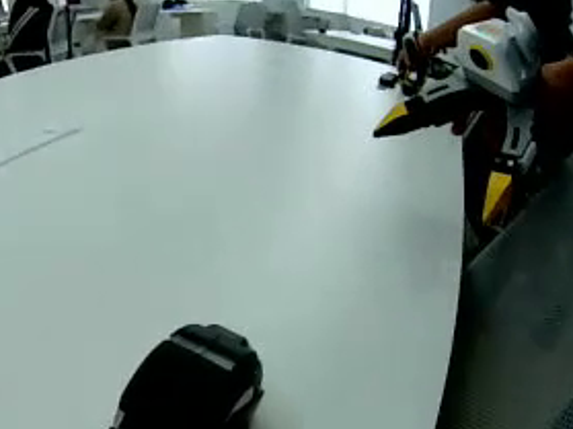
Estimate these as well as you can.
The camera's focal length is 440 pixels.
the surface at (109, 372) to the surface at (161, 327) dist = 5.3 centimeters
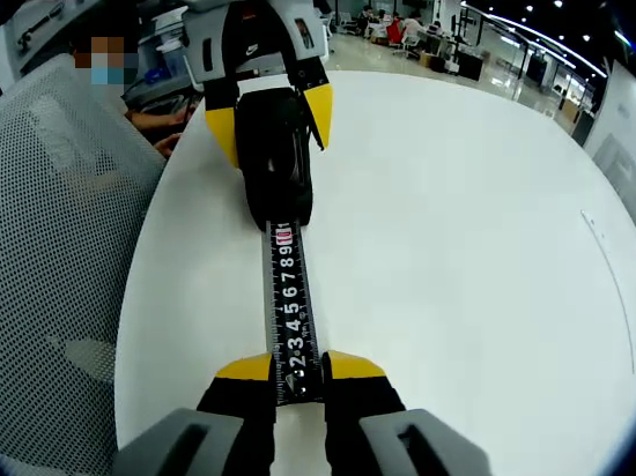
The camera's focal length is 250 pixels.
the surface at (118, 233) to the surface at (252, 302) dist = 15.6 centimeters
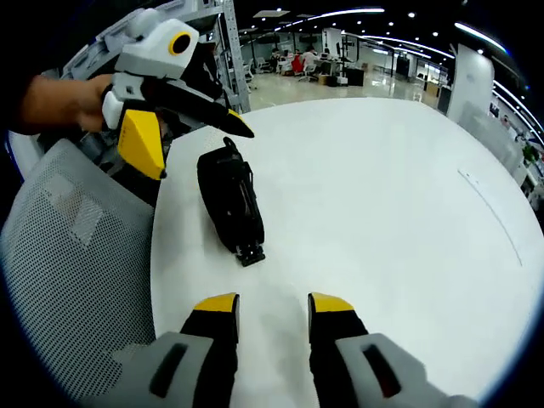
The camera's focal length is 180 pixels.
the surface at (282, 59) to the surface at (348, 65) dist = 199.6 centimeters
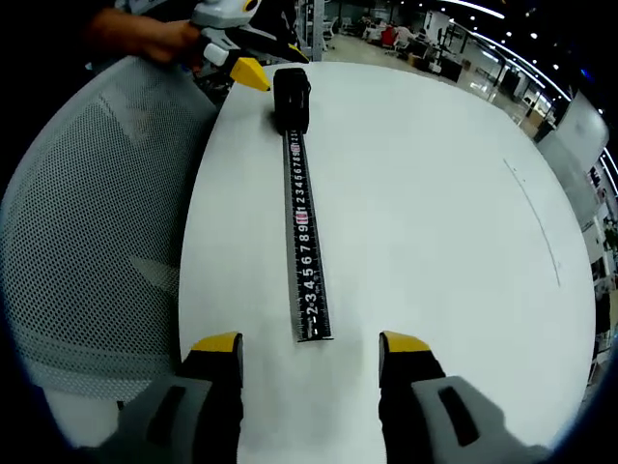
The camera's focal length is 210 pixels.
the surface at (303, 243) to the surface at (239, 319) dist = 8.1 centimeters
